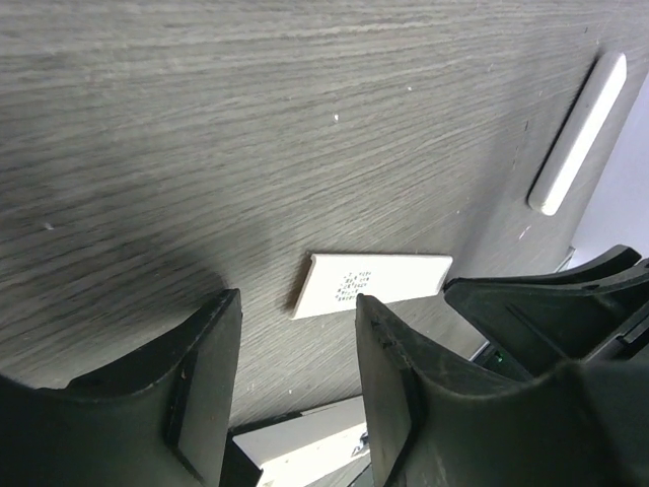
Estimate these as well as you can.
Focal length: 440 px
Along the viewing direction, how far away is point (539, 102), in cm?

30.5 cm

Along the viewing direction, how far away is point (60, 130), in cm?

8.9 cm

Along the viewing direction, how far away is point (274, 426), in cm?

20.3 cm

